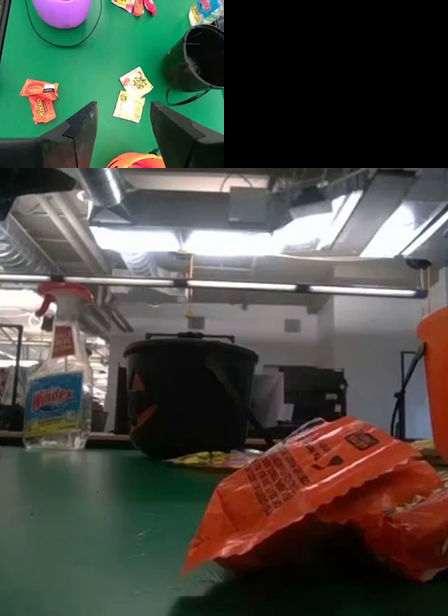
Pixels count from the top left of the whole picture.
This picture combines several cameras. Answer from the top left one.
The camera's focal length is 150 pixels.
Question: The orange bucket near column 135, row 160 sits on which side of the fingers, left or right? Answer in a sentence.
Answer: With respect to the fingers, the orange bucket near column 135, row 160 is located on the right.

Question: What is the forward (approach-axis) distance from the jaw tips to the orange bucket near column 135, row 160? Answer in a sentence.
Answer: Along the gripper's pointing direction, the orange bucket near column 135, row 160 lies ahead of the fingertips by 0.106 meters.

